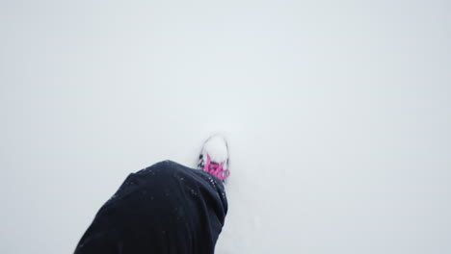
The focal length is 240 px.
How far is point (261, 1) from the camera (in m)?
1.00
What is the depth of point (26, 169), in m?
0.79
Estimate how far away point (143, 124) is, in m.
0.85
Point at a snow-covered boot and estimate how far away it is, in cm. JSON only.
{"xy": [215, 157], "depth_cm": 81.0}
